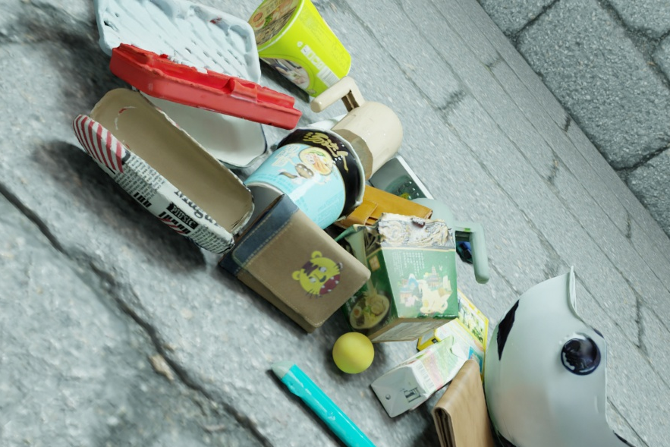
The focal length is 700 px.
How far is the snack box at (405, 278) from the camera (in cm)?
71.3
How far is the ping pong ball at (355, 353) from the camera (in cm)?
67.4
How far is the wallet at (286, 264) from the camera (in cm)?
64.4
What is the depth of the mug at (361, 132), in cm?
89.6
